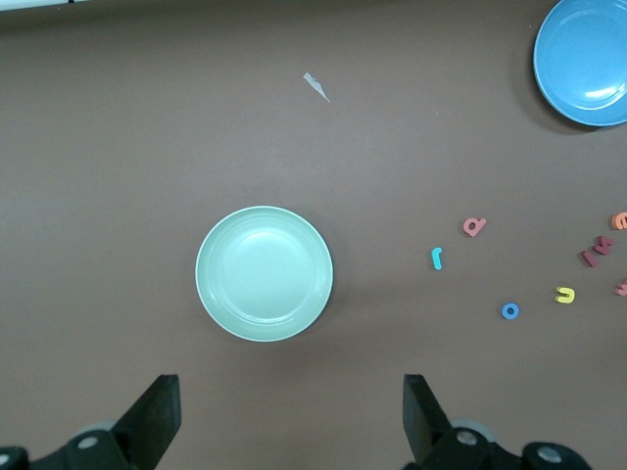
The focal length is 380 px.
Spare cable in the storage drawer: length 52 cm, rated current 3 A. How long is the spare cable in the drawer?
52 cm
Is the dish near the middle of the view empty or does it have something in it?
It's empty.
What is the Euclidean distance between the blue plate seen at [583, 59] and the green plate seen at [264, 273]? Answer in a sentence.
A straight line from the blue plate seen at [583, 59] to the green plate seen at [264, 273] would be 570 millimeters long.
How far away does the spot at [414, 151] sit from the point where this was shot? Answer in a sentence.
The range from the camera to the spot at [414, 151] is 565 millimeters.
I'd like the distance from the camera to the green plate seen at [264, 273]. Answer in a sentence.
The depth at the green plate seen at [264, 273] is 564 millimeters.
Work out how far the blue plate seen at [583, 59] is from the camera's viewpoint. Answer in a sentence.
The distance between the lens and the blue plate seen at [583, 59] is 558 millimeters.
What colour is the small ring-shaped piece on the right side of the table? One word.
Blue
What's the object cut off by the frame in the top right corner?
It's a shiny round blue dish.
